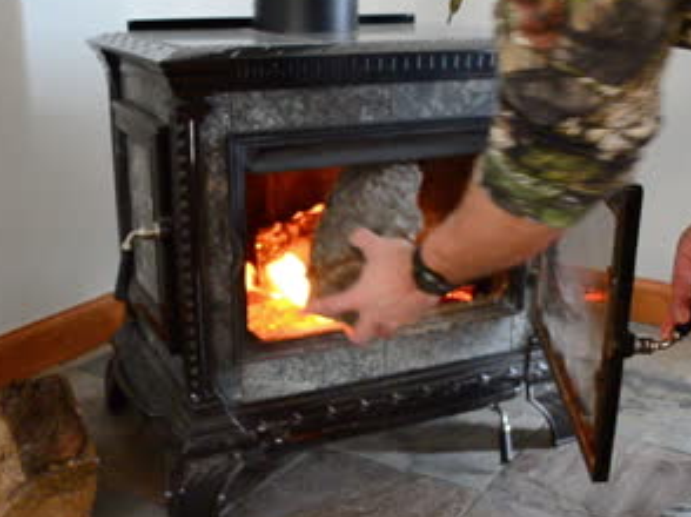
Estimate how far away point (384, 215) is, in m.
1.589
